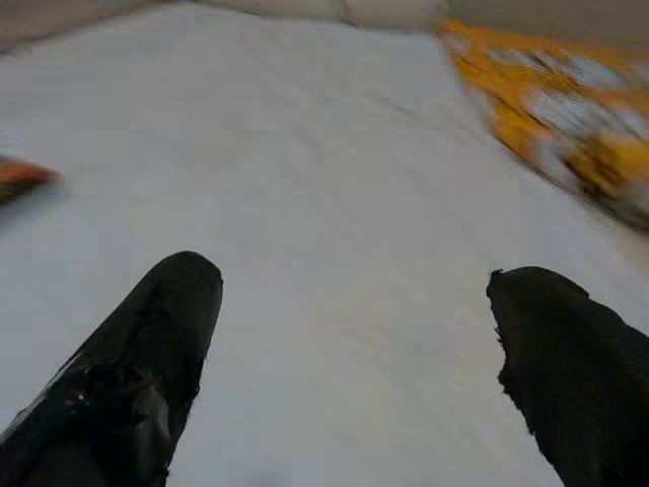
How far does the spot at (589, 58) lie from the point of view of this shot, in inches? 36.3 inches
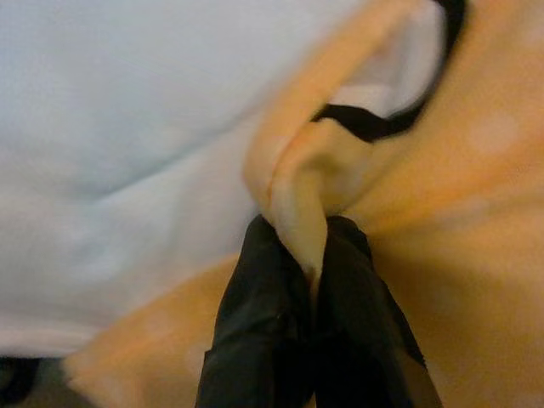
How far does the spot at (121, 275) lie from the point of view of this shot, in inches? 3.8 inches
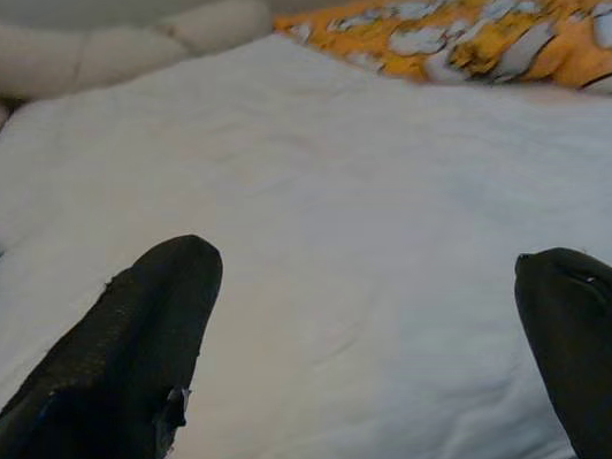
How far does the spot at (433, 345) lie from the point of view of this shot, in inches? 14.4 inches
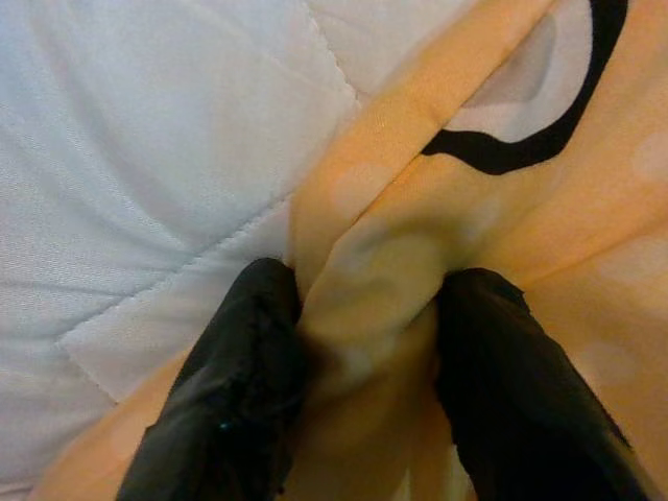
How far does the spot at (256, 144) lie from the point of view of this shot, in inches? 3.3 inches
